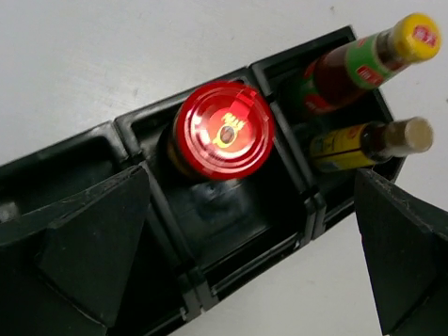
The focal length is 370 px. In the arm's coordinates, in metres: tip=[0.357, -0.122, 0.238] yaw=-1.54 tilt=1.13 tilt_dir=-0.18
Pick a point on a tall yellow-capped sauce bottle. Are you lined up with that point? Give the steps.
Tall yellow-capped sauce bottle: pixel (359, 64)
Spot straight below the gripper: (166, 194)
Gap right in the picture ≈ 0.119 m
Gap up in the picture ≈ 0.094 m
Picture right, in the arm's axes = (cos(yaw), sin(yaw)) = (cos(-1.54), sin(-1.54)) = (0.031, -1.000)
Picture up, in the arm's axes = (-sin(yaw), cos(yaw)) = (1.000, 0.031)
Move = gap right × picture right + gap up × picture up = 0.119 × (0.031, -1.000) + 0.094 × (1.000, 0.031) = (0.098, -0.116) m
Goal = tip + move = (0.357, -0.122) + (0.098, -0.116) = (0.455, -0.238) m
Length of the move = √(0.098² + (-0.116)²) = 0.152 m
Lined up (within 0.02 m)? 0.152 ≥ 0.02, so no
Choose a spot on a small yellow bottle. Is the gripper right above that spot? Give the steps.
Small yellow bottle: pixel (369, 144)
Spot straight below the gripper: (166, 194)
Gap right in the picture ≈ 0.151 m
Gap up in the picture ≈ 0.040 m
Picture right, in the arm's axes = (cos(yaw), sin(yaw)) = (cos(-1.54), sin(-1.54)) = (0.031, -1.000)
Picture up, in the arm's axes = (-sin(yaw), cos(yaw)) = (1.000, 0.031)
Move = gap right × picture right + gap up × picture up = 0.151 × (0.031, -1.000) + 0.040 × (1.000, 0.031) = (0.045, -0.150) m
Goal = tip + move = (0.357, -0.122) + (0.045, -0.150) = (0.402, -0.272) m
Length of the move = √(0.045² + (-0.150)²) = 0.157 m
Lined up (within 0.02 m)? 0.157 ≥ 0.02, so no
